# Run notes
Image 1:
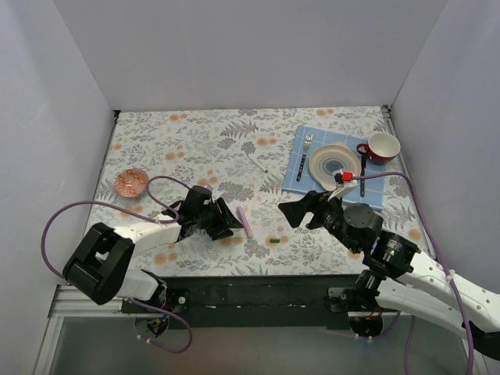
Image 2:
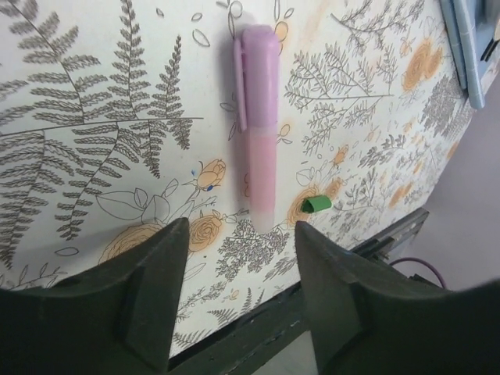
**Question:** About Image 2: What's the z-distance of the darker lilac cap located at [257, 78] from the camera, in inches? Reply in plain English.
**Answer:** The depth of the darker lilac cap located at [257, 78] is 5.3 inches.

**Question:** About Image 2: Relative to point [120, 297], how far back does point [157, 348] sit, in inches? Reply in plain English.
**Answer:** Point [157, 348] is farther from the camera than point [120, 297] by 1.1 inches.

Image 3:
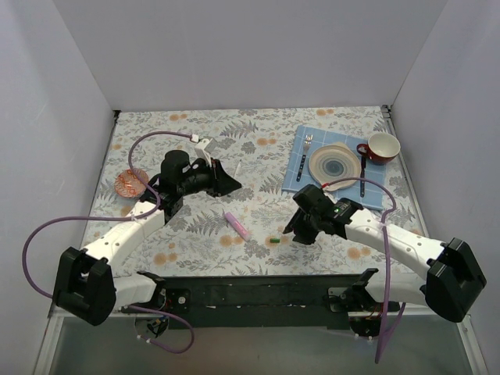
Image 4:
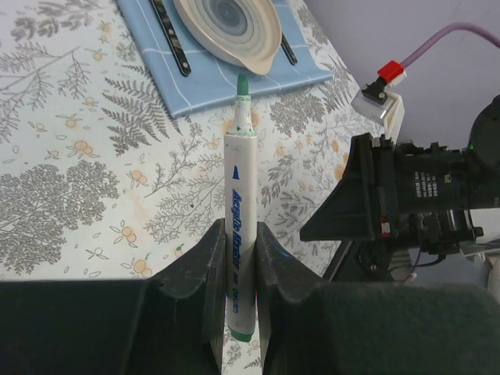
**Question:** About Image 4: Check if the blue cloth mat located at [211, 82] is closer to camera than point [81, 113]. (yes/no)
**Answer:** no

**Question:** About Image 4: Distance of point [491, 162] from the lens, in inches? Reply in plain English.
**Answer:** The distance between the lens and point [491, 162] is 7.7 inches.

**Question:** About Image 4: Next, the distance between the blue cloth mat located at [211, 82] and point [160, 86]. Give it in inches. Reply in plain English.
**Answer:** The real-world distance between the blue cloth mat located at [211, 82] and point [160, 86] is approximately 3.0 inches.

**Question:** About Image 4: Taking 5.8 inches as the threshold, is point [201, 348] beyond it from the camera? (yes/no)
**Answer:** no

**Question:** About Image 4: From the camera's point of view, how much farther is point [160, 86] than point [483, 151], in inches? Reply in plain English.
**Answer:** Taking point [483, 151] as the reference, point [160, 86] is farther away by 6.4 inches.

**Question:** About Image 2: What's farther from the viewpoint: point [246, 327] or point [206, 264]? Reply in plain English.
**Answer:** Comparing how far point [246, 327] and point [206, 264] are from the camera, the farther is point [246, 327].

